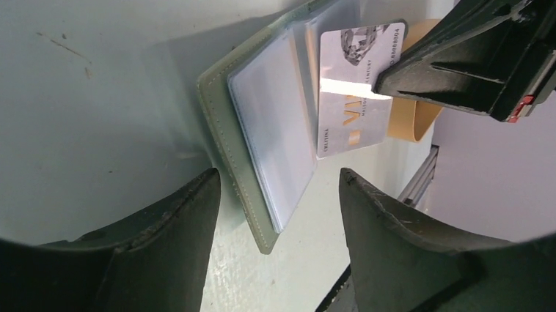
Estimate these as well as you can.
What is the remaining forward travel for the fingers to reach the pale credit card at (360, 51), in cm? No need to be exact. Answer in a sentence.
Along the tool axis, the pale credit card at (360, 51) sits beyond the tool tip by 7 cm.
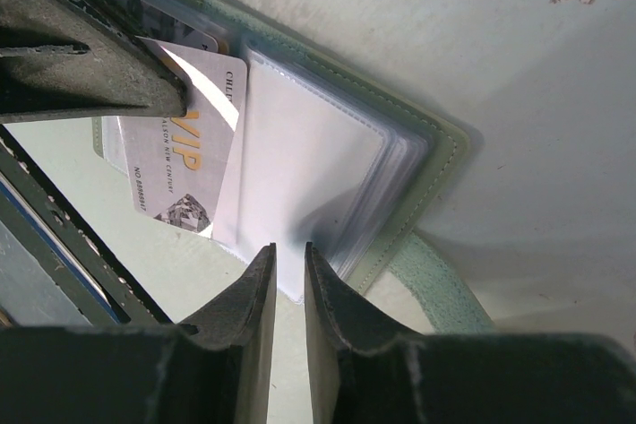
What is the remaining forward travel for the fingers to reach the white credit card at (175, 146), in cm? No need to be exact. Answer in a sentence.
Along the tool axis, the white credit card at (175, 146) sits beyond the tool tip by 3 cm.
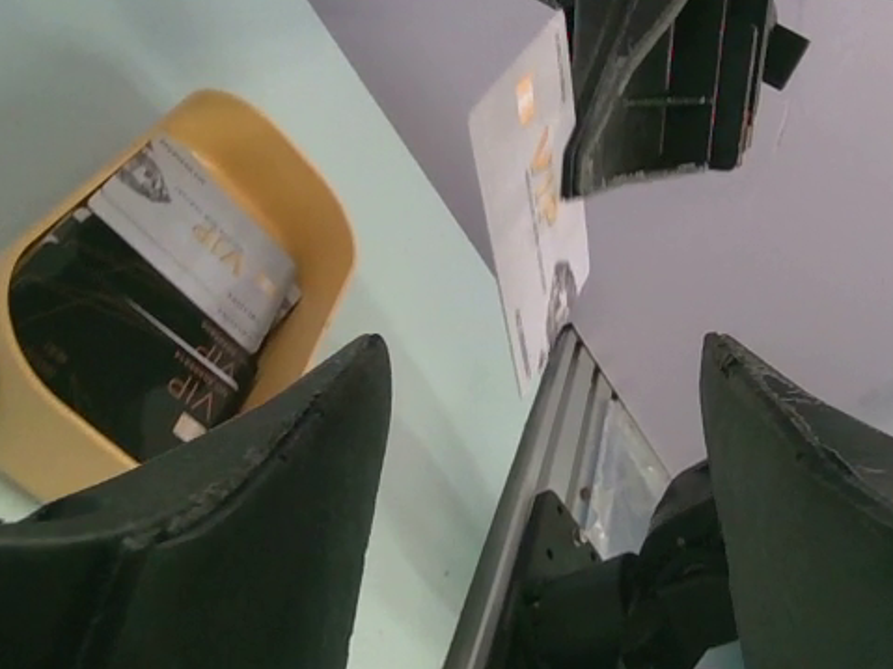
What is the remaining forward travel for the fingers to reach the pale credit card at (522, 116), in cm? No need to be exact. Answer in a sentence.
Along the tool axis, the pale credit card at (522, 116) sits beyond the tool tip by 6 cm.
